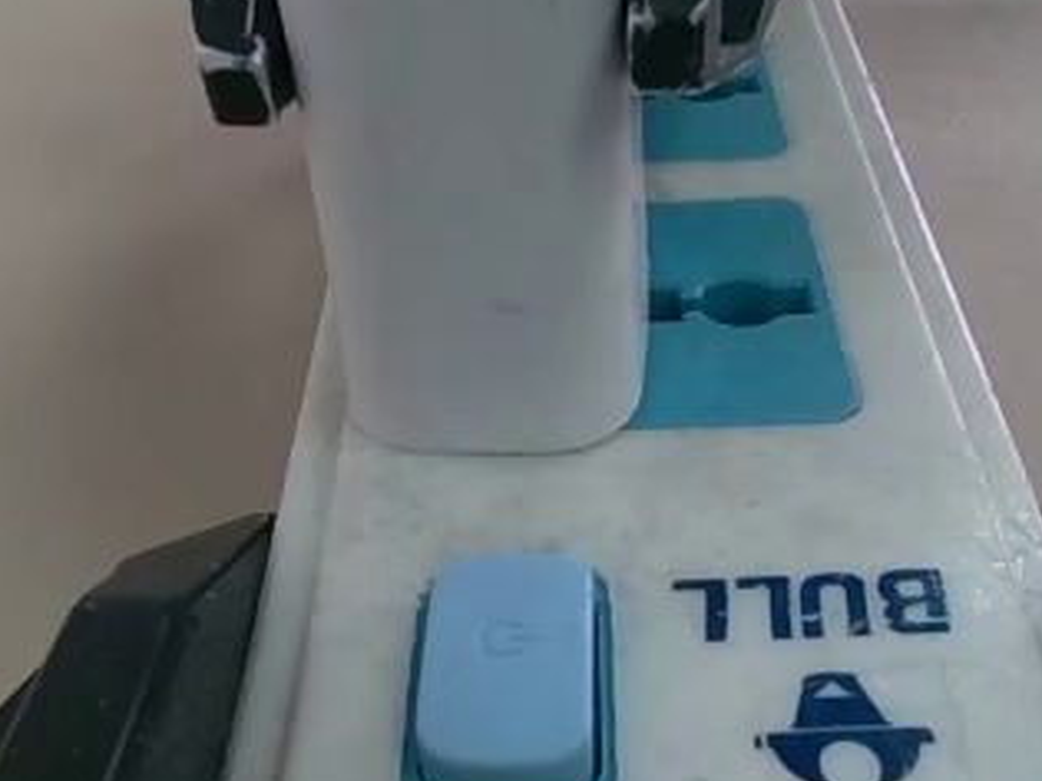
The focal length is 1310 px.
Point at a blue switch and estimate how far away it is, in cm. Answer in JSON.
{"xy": [511, 670], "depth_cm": 8.0}
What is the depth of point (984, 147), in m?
0.189
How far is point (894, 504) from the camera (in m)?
0.094
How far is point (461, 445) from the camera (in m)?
0.100
